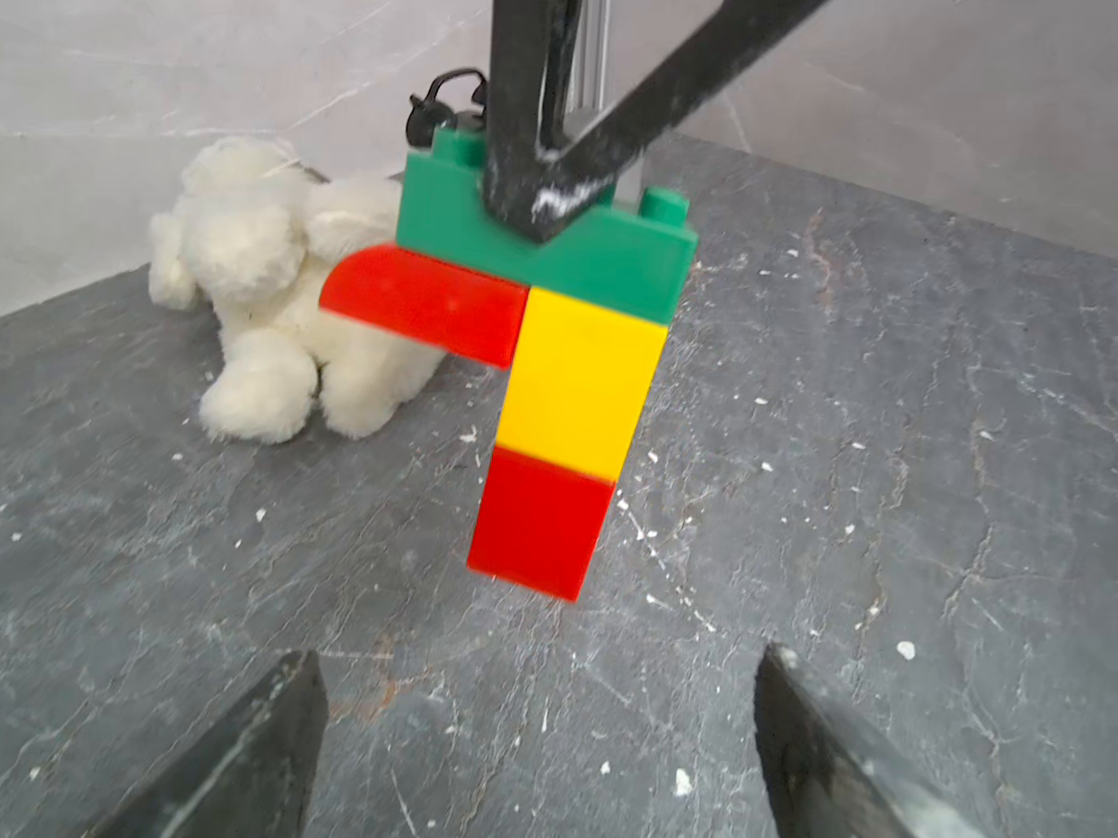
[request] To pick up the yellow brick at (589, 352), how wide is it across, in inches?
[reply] 1.2 in wide.
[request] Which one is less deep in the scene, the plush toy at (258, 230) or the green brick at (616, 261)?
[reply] Going with the green brick.
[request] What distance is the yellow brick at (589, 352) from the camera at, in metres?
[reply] Depth: 0.125 m.
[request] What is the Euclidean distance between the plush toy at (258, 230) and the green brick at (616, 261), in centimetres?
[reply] That's roughly 19.5 cm.
